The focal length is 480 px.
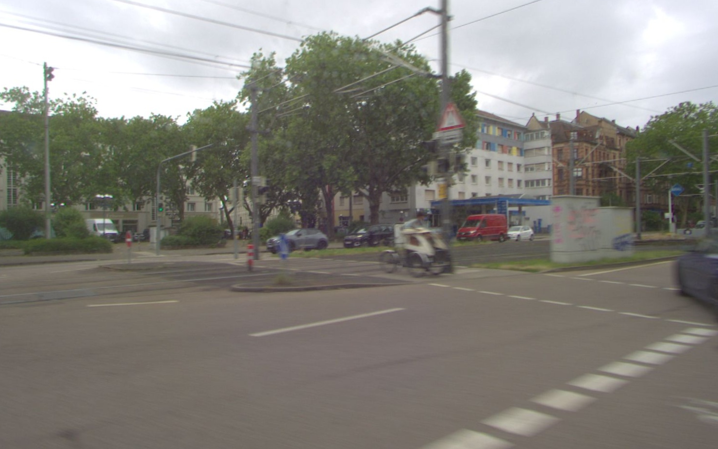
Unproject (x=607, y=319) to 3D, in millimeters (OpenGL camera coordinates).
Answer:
(3941, -1440, -7889)

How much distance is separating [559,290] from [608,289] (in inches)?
53.6

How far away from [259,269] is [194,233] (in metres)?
22.0

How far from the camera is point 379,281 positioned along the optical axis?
11.3 m

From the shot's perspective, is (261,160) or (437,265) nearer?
(437,265)

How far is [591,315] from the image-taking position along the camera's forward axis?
796cm

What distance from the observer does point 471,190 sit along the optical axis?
78.6m

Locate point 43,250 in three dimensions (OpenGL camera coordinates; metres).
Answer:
(-19.16, -1.51, -27.78)

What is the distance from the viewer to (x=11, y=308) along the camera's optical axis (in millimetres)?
7922

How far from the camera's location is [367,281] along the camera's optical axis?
11265 mm

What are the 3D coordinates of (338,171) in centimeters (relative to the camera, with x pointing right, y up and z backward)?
(-187, 448, -4180)

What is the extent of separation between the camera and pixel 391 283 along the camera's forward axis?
1109cm

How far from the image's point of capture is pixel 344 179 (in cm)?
4207

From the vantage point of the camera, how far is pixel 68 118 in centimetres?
5368

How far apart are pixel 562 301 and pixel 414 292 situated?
2820 millimetres

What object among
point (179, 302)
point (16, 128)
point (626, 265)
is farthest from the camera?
point (16, 128)

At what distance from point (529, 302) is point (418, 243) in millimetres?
4002

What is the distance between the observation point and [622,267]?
1608 centimetres

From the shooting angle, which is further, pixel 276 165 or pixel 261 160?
pixel 276 165

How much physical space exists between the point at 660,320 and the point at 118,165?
6142 cm

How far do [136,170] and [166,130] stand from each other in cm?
1213

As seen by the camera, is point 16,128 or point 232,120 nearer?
point 16,128

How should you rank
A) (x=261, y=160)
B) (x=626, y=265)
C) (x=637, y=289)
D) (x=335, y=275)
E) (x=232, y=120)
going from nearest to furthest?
(x=637, y=289) < (x=335, y=275) < (x=626, y=265) < (x=261, y=160) < (x=232, y=120)
